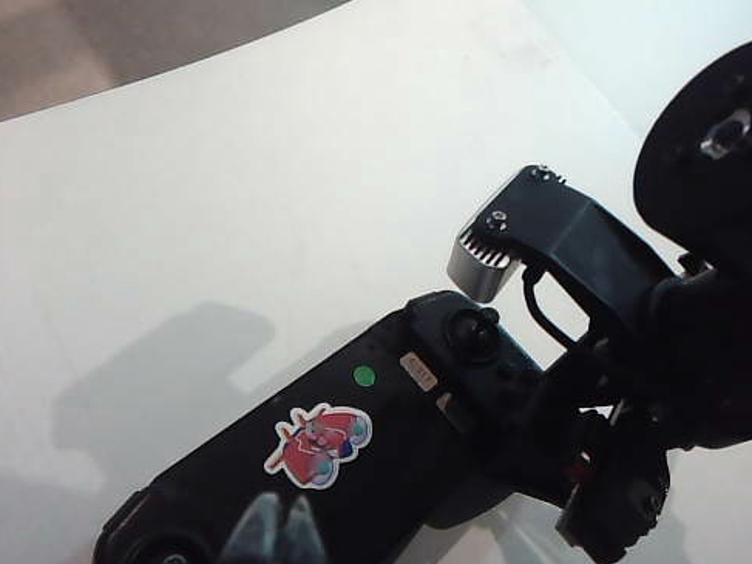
Can you tell how far the red sticker is from the camera?
Answer:
approximately 11.7 inches
